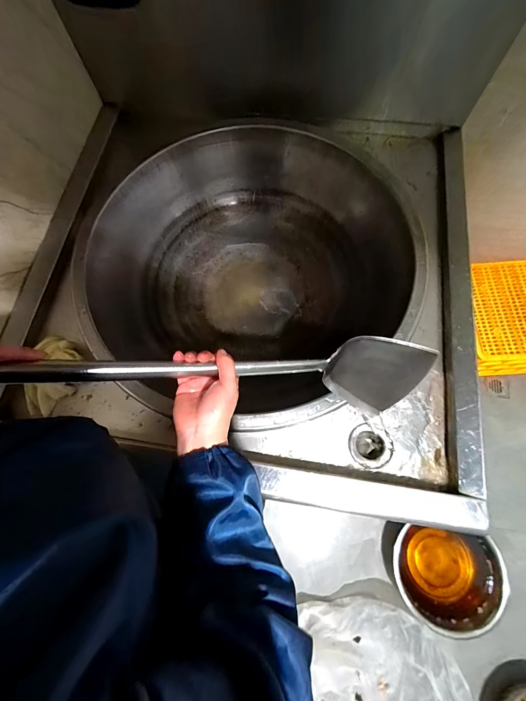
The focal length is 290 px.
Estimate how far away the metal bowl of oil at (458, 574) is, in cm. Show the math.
Edge pixels: (395, 582), (509, 582)
Physical size ≈ 39.9 cm
Size in the image = 509 - 395 = 114 px
Depth = focal length × physical size / size in the image = 290 × 39.9 / 114 = 101.5 cm
